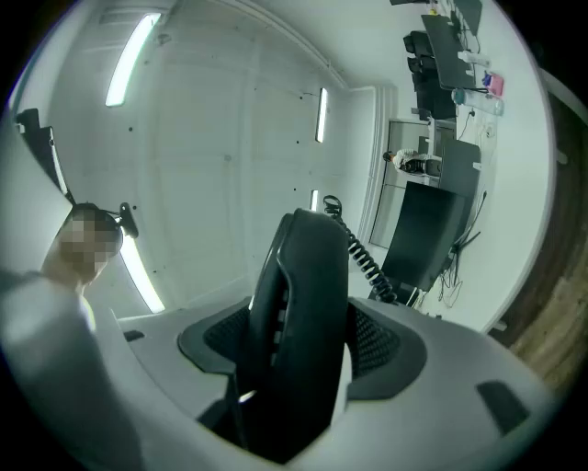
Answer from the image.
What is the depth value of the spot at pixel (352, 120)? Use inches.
113.6in.
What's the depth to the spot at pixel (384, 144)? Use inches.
107.2in.
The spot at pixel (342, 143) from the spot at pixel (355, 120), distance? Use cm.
72.5cm.
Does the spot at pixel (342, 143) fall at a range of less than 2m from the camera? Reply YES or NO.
NO.
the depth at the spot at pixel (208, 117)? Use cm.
146.7cm.
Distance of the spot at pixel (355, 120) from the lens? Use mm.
2845mm.
